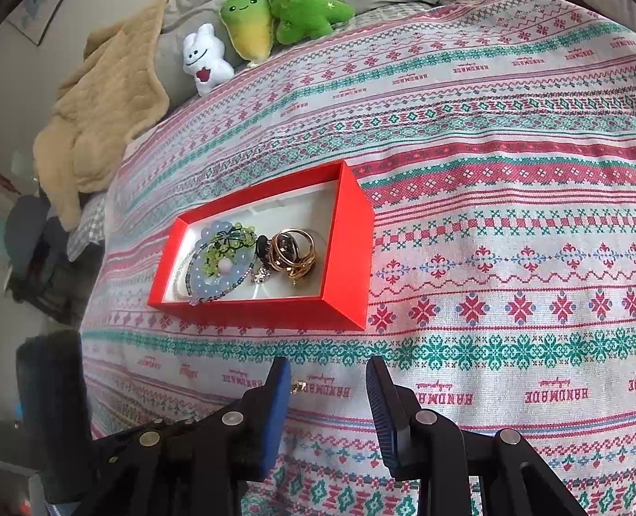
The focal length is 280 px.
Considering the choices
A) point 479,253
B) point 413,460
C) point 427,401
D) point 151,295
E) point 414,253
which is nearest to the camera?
point 413,460

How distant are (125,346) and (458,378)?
1.139 feet

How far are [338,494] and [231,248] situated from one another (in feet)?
0.59

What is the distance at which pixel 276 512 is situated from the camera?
0.421 feet

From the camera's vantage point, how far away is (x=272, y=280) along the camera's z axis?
0.18m

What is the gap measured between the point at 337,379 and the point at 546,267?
145 millimetres

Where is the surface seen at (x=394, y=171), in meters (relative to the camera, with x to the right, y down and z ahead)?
(0.060, -0.070, 0.213)

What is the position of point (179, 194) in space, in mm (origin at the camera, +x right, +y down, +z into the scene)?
(-193, -93, 358)

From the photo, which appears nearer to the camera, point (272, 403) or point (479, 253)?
point (272, 403)

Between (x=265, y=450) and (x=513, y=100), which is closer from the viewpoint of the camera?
(x=265, y=450)

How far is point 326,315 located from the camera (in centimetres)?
15.1

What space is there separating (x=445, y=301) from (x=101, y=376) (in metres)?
0.46

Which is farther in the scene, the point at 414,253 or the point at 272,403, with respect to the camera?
the point at 414,253

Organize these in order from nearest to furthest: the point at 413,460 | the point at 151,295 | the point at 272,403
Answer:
the point at 413,460 < the point at 272,403 < the point at 151,295

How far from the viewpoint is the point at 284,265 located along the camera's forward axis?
17.0 cm

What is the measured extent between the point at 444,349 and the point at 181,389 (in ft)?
0.75

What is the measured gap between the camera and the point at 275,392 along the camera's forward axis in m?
0.09

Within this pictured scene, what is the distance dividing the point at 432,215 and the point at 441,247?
27 mm

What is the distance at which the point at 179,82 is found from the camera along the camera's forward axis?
603mm

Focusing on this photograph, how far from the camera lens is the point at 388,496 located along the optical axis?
0.356 ft

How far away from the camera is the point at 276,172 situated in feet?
0.89

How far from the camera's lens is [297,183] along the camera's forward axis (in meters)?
0.20

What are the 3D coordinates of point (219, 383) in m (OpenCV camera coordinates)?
(-0.080, 0.098, 0.202)
